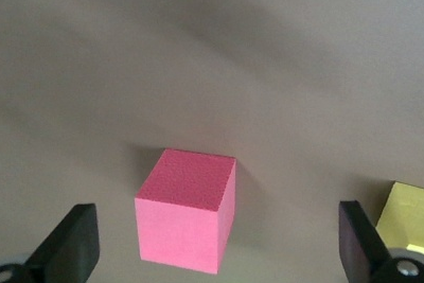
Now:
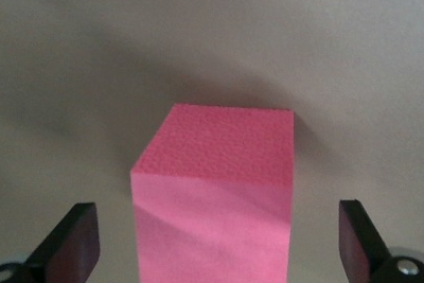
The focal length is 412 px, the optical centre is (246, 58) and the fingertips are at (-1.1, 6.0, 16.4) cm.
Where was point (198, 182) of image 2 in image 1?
[171, 205]
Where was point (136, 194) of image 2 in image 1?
[136, 208]
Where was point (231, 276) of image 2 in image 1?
[188, 254]
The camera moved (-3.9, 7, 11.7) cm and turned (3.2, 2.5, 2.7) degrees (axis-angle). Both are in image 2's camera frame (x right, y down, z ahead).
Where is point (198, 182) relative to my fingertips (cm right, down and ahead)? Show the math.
Same point in image 1: (171, 205)
Lens distortion: small
With the camera's turn undone = (171, 205) rotated by (-3.2, -2.5, -2.7) degrees = (158, 237)
Disparity in y = 237 - 182 = 55 px
Pixels from centre = 237 - 58 = 179 px
Depth = (focal length × move down - pixels from centre × move ahead) / disparity = (412 × 7 - 179 × 11.7) / 55 = (2884 - 2094.3) / 55 = 789.7 / 55 = 14.4 cm
Right of the camera = (x - centre x) × depth / focal length = (198 - 246) × 14.4 / 412 = -1.7 cm
Down from the camera = (y - centre y) × depth / focal length = (182 - 58) × 14.4 / 412 = 4.3 cm
Offset = (right, down, depth) - fingertips = (-1.7, 4.3, 14.4) - (-1.1, 6.0, 16.4) = (-0.6, -1.7, -2.0) cm
Between the fingers? no
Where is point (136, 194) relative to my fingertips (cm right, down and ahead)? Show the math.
Same point in image 1: (136, 208)
Lens distortion: small
With the camera's turn undone = (136, 208) rotated by (-3.2, -2.5, -2.7) degrees = (122, 242)
Disparity in y = 242 - 194 = 48 px
Pixels from centre = 242 - 58 = 184 px
Depth = (focal length × move down - pixels from centre × move ahead) / disparity = (412 × 7 - 184 × 11.7) / 48 = (2884 - 2152.8) / 48 = 731.2 / 48 = 15.2 cm
Right of the camera = (x - centre x) × depth / focal length = (136 - 246) × 15.2 / 412 = -4.1 cm
Down from the camera = (y - centre y) × depth / focal length = (194 - 58) × 15.2 / 412 = 5.0 cm
Offset = (right, down, depth) - fingertips = (-4.1, 5.0, 15.2) - (-1.1, 6.0, 16.4) = (-3.0, -1.0, -1.2) cm
Between the fingers? maybe
